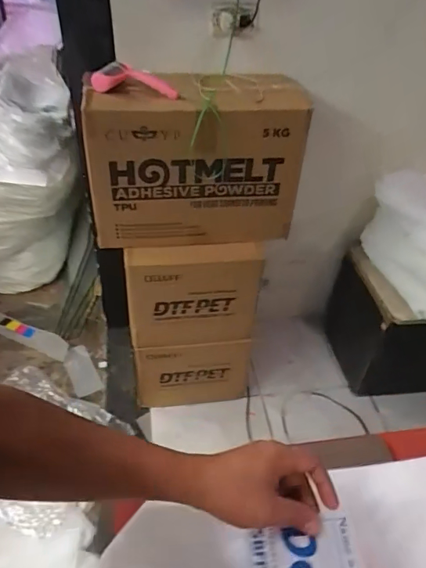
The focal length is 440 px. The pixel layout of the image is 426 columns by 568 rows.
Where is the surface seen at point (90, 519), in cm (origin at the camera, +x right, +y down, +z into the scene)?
(-36.2, 69.5, 130.4)

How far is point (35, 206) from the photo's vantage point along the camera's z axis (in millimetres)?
1739

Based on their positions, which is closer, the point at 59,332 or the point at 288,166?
the point at 288,166

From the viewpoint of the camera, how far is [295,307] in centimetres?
192.6

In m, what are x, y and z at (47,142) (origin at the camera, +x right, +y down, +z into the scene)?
(-0.625, -0.534, 1.666)

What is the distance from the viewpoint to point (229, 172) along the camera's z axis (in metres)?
1.090

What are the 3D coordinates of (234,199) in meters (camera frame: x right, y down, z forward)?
(0.056, -0.220, 1.151)

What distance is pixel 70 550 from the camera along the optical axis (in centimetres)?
126.3

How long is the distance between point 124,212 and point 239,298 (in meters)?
0.411

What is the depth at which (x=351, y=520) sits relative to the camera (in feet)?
1.578

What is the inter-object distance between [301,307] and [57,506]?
1181mm

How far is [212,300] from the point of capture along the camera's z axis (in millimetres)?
1271

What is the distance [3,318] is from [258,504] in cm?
178.4

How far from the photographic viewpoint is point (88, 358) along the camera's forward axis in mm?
1828

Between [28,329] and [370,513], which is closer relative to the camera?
[370,513]

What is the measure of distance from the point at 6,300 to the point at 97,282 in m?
0.675

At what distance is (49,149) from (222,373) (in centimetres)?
104.6

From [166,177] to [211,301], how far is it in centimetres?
39.0

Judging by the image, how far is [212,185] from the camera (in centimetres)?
110.6

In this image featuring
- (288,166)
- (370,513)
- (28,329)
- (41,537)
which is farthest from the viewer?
(28,329)

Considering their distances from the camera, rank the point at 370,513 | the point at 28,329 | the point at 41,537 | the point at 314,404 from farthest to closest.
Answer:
the point at 28,329, the point at 314,404, the point at 41,537, the point at 370,513

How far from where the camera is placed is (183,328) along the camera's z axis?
133.4cm

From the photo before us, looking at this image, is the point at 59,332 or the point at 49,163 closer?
the point at 49,163
